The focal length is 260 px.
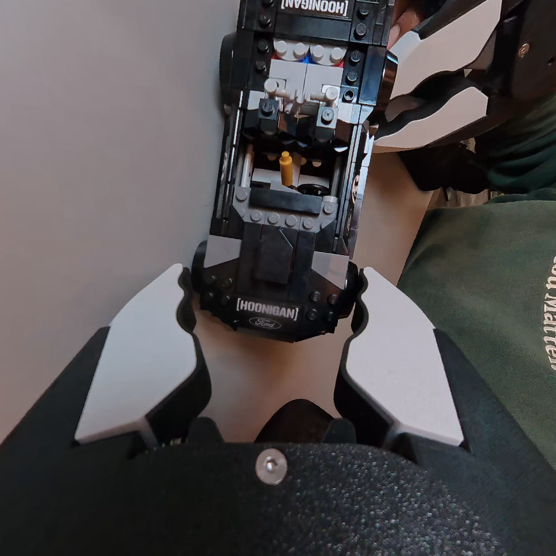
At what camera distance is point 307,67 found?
11.8cm

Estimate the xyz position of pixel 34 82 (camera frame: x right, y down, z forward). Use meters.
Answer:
(-0.084, -0.067, 0.092)

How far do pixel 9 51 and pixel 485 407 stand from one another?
0.174 metres

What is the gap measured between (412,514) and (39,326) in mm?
136

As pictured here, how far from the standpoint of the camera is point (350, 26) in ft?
0.372

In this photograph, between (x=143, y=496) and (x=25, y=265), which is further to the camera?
(x=25, y=265)

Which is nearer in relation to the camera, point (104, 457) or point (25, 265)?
point (104, 457)

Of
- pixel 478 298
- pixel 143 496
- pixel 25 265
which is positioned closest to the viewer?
pixel 143 496

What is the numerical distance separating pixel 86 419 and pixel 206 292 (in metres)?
0.069

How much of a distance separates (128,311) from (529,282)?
0.354 meters

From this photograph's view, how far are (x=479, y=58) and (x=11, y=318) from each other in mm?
293

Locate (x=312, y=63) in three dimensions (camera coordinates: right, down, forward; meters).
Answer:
(0.015, -0.093, 0.118)

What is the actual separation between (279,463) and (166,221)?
11.8 centimetres

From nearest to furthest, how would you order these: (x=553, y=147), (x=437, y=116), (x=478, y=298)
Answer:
(x=437, y=116)
(x=478, y=298)
(x=553, y=147)

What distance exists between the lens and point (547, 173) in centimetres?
32.5

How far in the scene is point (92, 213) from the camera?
11.1 cm

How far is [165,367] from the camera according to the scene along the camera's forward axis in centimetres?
7.1

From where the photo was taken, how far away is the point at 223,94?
12.8cm

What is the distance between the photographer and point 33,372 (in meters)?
0.107

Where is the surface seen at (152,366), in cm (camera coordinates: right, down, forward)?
(-3.5, 2.5, 7.2)

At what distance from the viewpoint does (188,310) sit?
0.100 metres

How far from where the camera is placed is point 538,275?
0.267 metres
